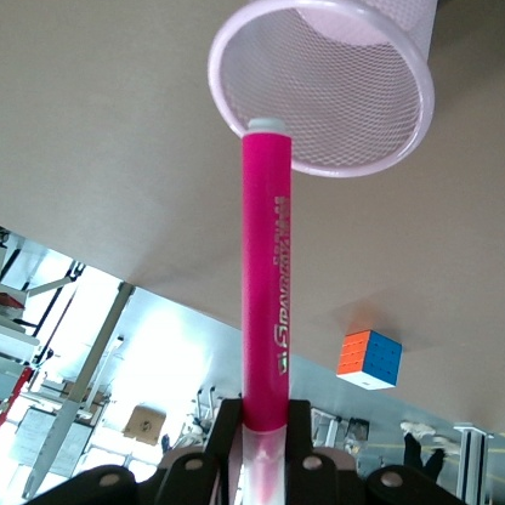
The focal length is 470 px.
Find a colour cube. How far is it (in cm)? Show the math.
Position in the image: (368, 358)
Endpoints: (340, 354), (399, 365)
Size in pixels = sqrt((399 - 340)^2 + (365 - 354)^2) = 60 px
Actual size ≈ 8.6 cm
Depth = focal length * actual size / size in pixels = 470 * 8.6 / 60 = 67.4 cm
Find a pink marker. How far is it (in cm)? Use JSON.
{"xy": [267, 281], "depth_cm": 14.0}
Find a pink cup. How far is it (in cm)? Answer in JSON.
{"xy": [327, 86], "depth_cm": 23.0}
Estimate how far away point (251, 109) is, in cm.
20.5
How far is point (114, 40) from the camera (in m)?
0.306
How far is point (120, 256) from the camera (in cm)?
65.5
